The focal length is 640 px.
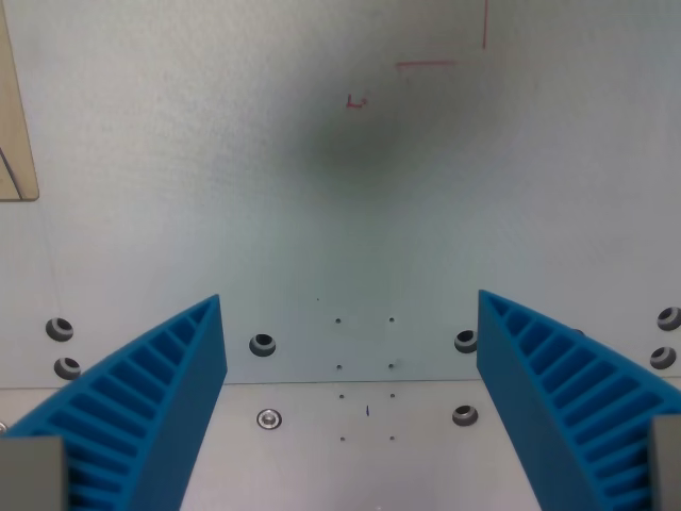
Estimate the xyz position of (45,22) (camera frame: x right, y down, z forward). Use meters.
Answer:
(-0.207, -0.166, 0.449)

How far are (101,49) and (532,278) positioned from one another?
1.239 feet

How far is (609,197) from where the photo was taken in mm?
510

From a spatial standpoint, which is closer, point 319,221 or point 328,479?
point 319,221

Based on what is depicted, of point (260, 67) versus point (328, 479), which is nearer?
point (260, 67)

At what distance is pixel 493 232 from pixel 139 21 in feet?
1.009

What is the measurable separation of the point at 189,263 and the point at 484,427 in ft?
1.034

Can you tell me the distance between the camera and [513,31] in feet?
1.482

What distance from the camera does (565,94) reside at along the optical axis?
1.551ft

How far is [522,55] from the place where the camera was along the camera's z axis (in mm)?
460

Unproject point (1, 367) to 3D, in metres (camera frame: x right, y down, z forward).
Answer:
(-0.306, 0.094, 0.579)

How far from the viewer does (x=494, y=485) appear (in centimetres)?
64.8

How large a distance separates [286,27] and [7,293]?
12.70 inches

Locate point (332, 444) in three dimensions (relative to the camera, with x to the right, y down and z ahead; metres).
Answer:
(-0.011, 0.176, 0.625)

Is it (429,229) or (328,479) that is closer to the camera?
(429,229)

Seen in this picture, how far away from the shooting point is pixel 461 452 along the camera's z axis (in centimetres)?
63.0

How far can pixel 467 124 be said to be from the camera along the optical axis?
0.482 metres

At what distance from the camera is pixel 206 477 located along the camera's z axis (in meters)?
0.642

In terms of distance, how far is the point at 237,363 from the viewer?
22.88 inches

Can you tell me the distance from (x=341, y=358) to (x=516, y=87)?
272 millimetres

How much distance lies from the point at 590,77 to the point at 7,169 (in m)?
0.440
